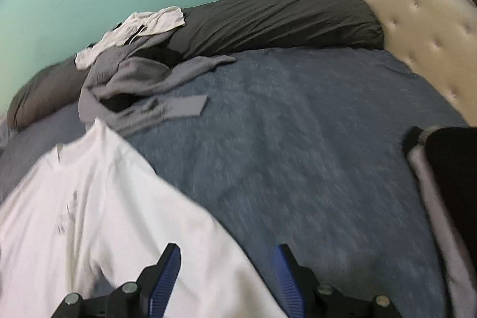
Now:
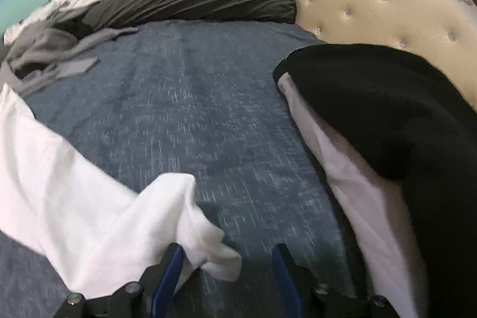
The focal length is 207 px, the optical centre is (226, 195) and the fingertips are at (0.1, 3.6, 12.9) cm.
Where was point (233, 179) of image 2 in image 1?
[387, 271]
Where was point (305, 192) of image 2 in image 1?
[430, 280]
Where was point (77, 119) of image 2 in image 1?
[220, 188]
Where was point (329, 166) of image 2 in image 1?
[451, 268]
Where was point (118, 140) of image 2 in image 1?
[281, 224]
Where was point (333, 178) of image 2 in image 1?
[451, 277]
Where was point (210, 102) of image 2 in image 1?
[358, 180]
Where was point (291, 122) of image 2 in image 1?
[421, 205]
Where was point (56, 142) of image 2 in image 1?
[205, 218]
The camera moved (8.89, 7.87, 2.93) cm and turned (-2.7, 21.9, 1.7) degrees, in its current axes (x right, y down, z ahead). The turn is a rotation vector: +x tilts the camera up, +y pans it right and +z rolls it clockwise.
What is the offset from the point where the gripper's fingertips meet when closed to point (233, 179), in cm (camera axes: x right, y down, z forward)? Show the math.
In image 1: (387, 271)
Lens distortion: too large to triangulate
Depth ≈ 17.2 cm
Right of the camera = (x − centre x) × depth ÷ focal length = (233 − 226) × 17.2 ÷ 207 = 0.6 cm
Down from the camera = (y − centre y) × depth ÷ focal length = (179 − 195) × 17.2 ÷ 207 = -1.3 cm
From the fingertips = (right, down, depth) − fingertips = (0.6, -1.3, 17.2) − (0.1, 3.6, 12.9) = (0.5, -4.9, 4.3) cm
Between the fingers? no
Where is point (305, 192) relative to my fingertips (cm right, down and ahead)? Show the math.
In image 1: (430, 280)
Lens distortion: too large to triangulate
Depth ≈ 17.0 cm
Right of the camera ≈ 6.8 cm
Down from the camera ≈ -0.2 cm
From the fingertips = (right, down, depth) − fingertips = (6.8, -0.2, 17.0) − (0.1, 3.6, 12.9) = (6.7, -3.8, 4.1) cm
Between the fingers? no
